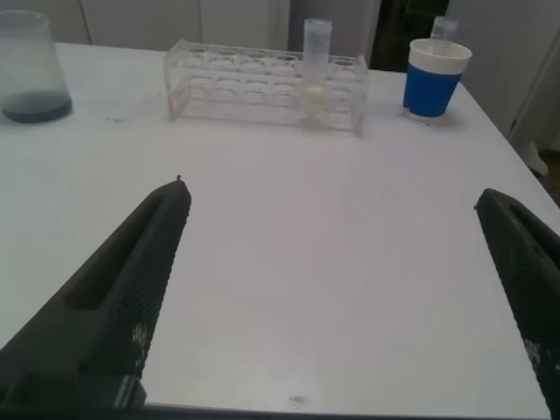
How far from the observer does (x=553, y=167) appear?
67.00 inches

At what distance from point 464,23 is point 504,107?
1.244ft

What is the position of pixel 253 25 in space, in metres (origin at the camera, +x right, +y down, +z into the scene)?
(-0.073, -0.521, 1.075)

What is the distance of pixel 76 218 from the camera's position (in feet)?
1.09

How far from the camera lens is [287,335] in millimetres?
253

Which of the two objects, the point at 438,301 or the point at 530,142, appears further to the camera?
the point at 530,142

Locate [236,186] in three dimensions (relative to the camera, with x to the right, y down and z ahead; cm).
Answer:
(-4.3, -2.4, 37.9)

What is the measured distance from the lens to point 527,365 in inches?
9.45

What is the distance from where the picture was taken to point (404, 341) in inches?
9.91

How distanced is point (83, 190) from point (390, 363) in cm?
30.6

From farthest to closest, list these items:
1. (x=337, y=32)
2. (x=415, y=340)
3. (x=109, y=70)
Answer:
(x=337, y=32) > (x=109, y=70) > (x=415, y=340)

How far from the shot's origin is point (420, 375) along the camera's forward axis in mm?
234

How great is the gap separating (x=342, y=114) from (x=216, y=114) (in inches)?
6.37

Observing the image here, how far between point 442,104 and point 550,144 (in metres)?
1.72

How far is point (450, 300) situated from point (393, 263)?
52 mm

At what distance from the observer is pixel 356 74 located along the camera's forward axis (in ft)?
1.53

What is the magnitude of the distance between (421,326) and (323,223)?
12.3cm

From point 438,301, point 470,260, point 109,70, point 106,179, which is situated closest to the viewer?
point 438,301

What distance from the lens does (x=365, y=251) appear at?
316 millimetres

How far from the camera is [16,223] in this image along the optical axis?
32.7 centimetres

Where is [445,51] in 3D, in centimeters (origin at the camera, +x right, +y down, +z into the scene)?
(21.6, -20.6, 48.2)

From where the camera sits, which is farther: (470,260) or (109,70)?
(109,70)

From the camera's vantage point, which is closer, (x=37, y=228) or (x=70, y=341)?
(x=70, y=341)
